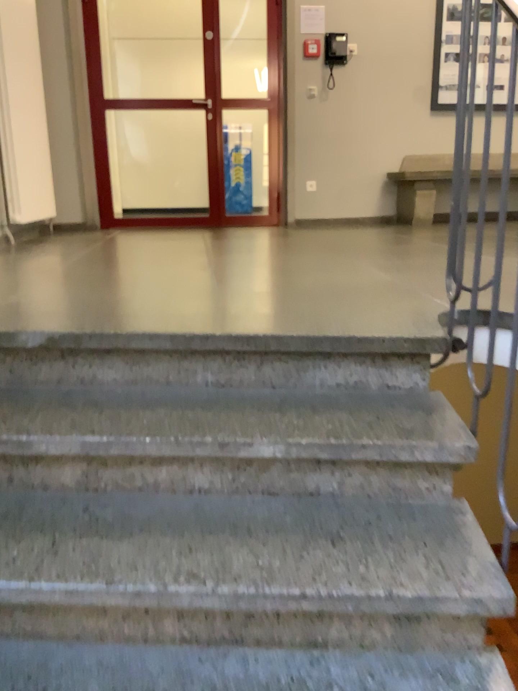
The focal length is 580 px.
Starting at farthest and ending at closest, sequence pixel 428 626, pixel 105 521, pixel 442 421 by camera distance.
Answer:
pixel 442 421
pixel 105 521
pixel 428 626

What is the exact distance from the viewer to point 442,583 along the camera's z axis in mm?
1091

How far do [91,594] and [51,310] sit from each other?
982 millimetres

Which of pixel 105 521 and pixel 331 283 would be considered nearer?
pixel 105 521

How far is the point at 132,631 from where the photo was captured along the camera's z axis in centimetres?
118

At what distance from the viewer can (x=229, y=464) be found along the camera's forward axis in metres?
1.41

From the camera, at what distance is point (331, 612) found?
44.3 inches

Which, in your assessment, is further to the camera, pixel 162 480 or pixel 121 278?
pixel 121 278

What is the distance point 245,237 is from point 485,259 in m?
2.93

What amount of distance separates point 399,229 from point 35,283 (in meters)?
2.88

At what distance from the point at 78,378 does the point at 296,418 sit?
2.18ft

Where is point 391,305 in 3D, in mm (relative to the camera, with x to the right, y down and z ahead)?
(420, -104, 1835)

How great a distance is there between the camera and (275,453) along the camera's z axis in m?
1.34

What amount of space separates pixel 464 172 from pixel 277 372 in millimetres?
709

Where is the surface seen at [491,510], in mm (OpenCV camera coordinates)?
(504, 372, 1259)

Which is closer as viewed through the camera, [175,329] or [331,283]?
[175,329]

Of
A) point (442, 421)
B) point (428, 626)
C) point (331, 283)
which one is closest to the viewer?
point (428, 626)

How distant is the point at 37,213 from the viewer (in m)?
4.25

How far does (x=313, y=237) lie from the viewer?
13.5 ft

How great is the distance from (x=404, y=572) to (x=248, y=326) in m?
0.76

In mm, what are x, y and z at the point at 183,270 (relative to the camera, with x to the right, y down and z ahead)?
(-338, -309, 2650)

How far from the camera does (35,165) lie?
4.21 m

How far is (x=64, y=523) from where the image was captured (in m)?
1.29
